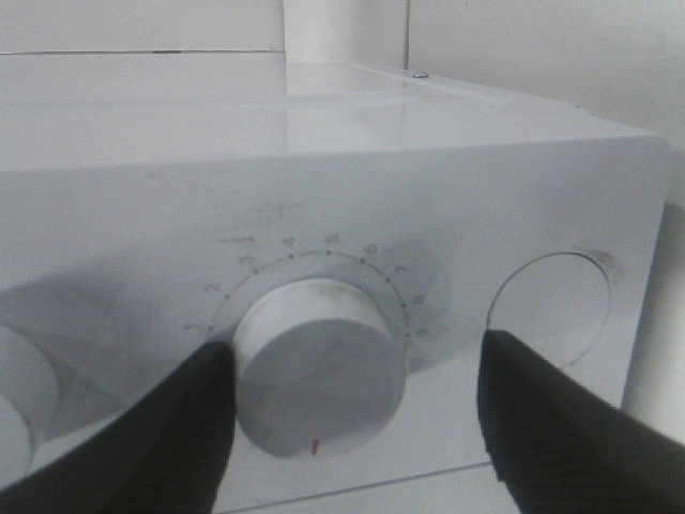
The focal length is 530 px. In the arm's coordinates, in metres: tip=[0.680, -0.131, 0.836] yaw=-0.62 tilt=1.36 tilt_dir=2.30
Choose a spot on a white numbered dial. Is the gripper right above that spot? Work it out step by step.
White numbered dial: at (316, 364)
Going straight down, the gripper lands at: (343, 376)
Gap right in the picture ≈ 0.008 m, after correcting for the viewing angle (in raw pixels, the point is left of the landing spot)
Gap up in the picture ≈ 0.007 m
Picture right, in the arm's axes = (cos(yaw), sin(yaw)) = (cos(-0.62), sin(-0.62)) = (0.814, -0.581)
Picture up, in the arm's axes = (-sin(yaw), cos(yaw)) = (0.581, 0.814)
Move = gap right × picture right + gap up × picture up = 0.008 × (0.814, -0.581) + 0.007 × (0.581, 0.814) = (0.011, 0.001) m
Target = tip + move = (0.680, -0.131) + (0.011, 0.001) = (0.691, -0.130) m
Distance to move = √(0.011² + 0.001²) = 0.011 m
Lined up (within 0.02 m)? 0.011 < 0.02, so yes
